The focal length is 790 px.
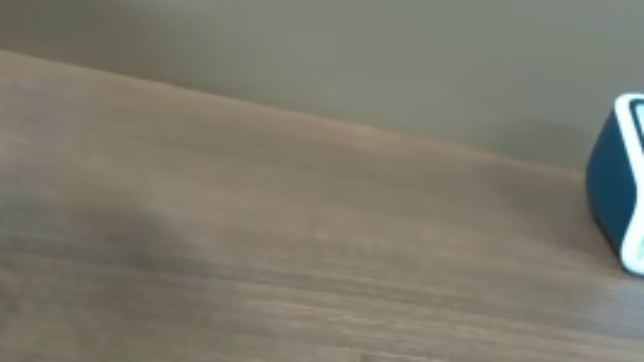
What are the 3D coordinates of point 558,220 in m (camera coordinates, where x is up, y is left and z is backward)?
(-0.029, -0.174, -0.570)

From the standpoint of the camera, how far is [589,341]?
442mm

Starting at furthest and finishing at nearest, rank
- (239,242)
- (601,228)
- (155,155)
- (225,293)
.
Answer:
(601,228) > (155,155) > (239,242) > (225,293)

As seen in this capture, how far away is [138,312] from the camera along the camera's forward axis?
0.377 m

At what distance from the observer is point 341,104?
0.635 metres

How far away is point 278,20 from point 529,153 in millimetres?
238

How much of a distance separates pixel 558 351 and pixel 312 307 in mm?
140

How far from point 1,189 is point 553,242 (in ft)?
1.165

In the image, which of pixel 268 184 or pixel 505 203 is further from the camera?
pixel 505 203

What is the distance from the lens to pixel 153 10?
0.592 meters

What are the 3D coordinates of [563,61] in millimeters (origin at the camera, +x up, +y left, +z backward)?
(95, -192, -622)

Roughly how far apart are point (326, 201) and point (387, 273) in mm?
80

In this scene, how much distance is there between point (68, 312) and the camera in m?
0.365

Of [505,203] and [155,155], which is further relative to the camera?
[505,203]

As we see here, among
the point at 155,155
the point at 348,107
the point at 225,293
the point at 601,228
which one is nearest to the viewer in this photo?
the point at 225,293

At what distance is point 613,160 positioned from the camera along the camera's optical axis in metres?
0.548

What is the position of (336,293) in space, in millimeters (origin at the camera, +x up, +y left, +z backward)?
(-62, -8, -428)

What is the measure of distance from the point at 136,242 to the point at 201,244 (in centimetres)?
3.5

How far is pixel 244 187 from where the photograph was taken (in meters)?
0.507

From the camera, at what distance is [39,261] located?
392mm

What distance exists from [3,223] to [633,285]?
1.273 ft

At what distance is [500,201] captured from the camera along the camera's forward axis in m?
0.576
